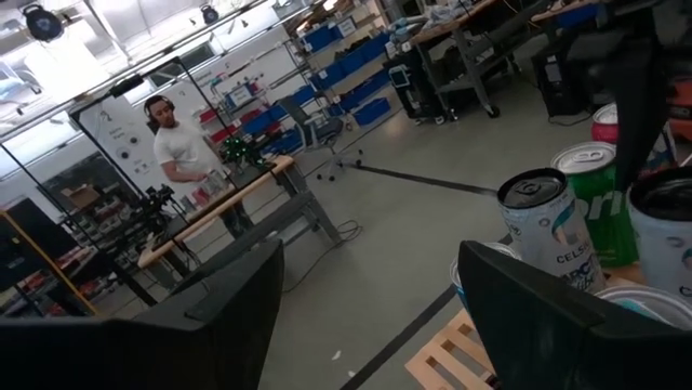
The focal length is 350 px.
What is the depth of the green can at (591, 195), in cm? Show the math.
Physical size ~ 12.8 cm
Endpoints: (580, 144), (607, 267)
Size in the image = sqrt((607 - 580)**2 + (267 - 144)**2) = 126 px
Distance from the camera = focal length * physical size / size in the image = 350 * 12.8 / 126 = 35.6 cm
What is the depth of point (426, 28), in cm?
350.8
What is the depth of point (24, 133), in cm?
413.3
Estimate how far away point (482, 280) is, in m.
0.093
